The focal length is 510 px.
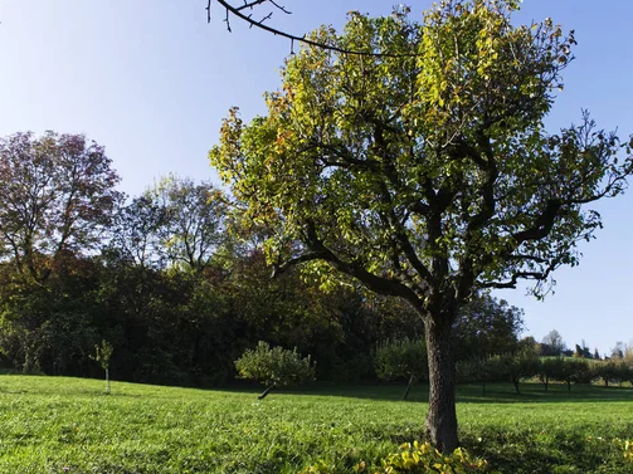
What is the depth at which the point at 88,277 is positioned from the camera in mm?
29370

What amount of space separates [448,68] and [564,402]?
20.5 meters

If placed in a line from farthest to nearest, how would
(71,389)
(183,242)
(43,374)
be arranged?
(183,242) > (43,374) > (71,389)

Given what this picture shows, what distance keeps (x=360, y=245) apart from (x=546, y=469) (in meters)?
4.38

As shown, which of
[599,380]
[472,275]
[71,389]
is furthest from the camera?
[599,380]

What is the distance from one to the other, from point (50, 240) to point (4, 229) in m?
2.34

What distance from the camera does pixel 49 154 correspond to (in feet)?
91.7

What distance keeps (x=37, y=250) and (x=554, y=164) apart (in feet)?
91.6

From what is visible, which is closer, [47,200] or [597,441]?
[597,441]

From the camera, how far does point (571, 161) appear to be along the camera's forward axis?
8065 mm

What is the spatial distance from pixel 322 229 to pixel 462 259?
240 centimetres

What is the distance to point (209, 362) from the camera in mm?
30600

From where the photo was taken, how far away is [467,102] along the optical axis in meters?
7.54

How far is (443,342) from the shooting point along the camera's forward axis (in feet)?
27.2

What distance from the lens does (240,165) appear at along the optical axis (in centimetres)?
911

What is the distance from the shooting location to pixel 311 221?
8.52 metres

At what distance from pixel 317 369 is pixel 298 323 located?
4.22 metres

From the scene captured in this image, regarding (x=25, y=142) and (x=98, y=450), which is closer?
(x=98, y=450)

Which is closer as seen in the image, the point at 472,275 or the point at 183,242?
the point at 472,275

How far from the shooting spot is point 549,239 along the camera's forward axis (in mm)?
8191

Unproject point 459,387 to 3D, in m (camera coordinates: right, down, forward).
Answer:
(9.65, 10.17, 34.68)

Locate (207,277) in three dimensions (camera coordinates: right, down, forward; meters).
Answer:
(-6.97, 2.56, 32.16)

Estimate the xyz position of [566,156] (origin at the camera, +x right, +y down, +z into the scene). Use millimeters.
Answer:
(3955, -1274, 8189)
